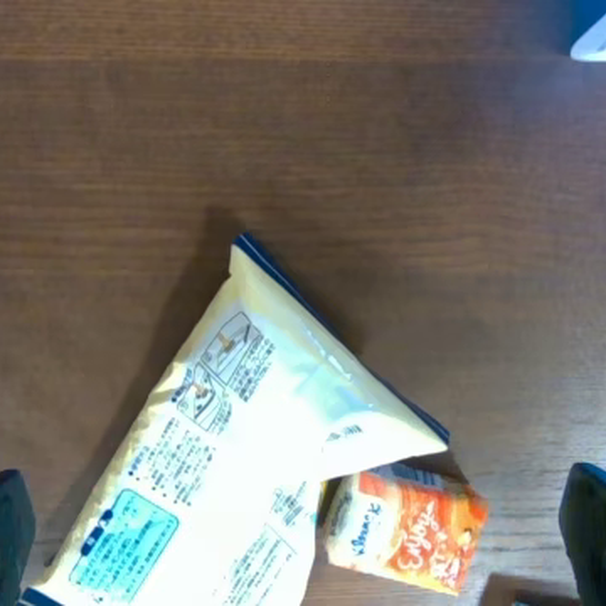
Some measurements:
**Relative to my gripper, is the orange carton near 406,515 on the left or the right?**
right

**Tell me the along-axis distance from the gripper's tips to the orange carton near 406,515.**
approximately 0.131 m

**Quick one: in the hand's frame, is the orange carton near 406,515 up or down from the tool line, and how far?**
0.146 m down

